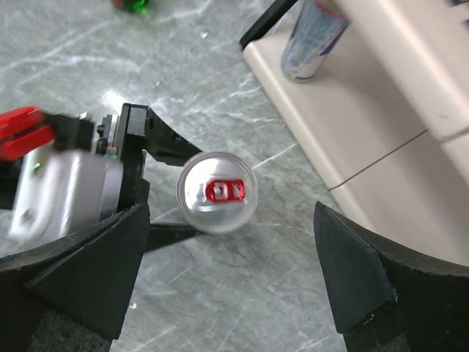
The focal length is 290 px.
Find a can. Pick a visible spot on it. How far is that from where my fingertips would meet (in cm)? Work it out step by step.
Where the fingertips would meet: pixel (229, 210), depth ≈ 14.9 cm
Can: pixel (217, 182), depth ≈ 18.2 cm
Forward = object depth - fingertip depth = 18.2 - 14.9 = 3.3 cm
Right of the fingertips ≈ -0.9 cm
Down from the fingertips ≈ -1.3 cm
Total distance = √(forward² + right² + down²) = √(3.3² + (-0.9)² + (-1.3)²) = 3.7 cm
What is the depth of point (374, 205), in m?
0.371
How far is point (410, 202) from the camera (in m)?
0.376
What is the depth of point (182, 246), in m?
0.367
